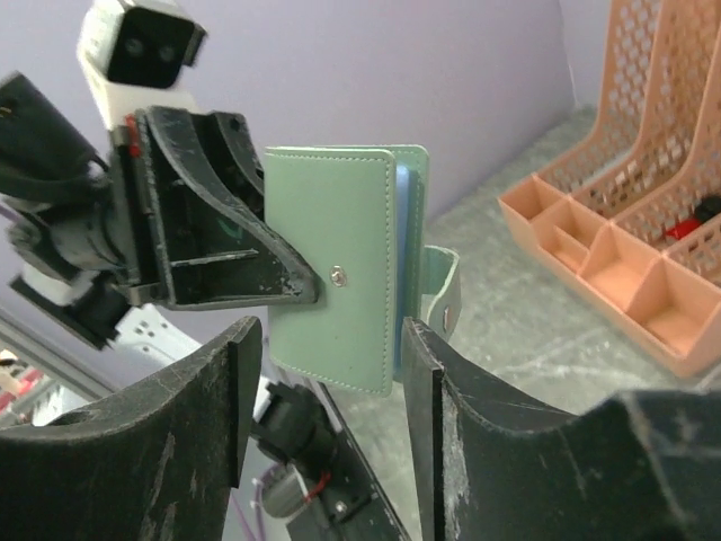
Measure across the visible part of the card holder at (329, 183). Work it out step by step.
Physical size ≈ 10.3 cm
Edge pixels: (358, 146), (366, 393)
Apparent size = √((366 - 358)² + (393 - 146)²) = 247 px
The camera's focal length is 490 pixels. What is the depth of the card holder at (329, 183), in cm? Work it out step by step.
Distance from the camera = focal length × physical size / apparent size = 490 × 10.3 / 247 = 20.4 cm
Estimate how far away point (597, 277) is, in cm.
62.7
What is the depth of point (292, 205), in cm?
21.3
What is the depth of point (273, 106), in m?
0.73
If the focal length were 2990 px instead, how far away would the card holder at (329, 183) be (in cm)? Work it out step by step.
Distance from the camera = focal length × physical size / apparent size = 2990 × 10.3 / 247 = 124.7 cm
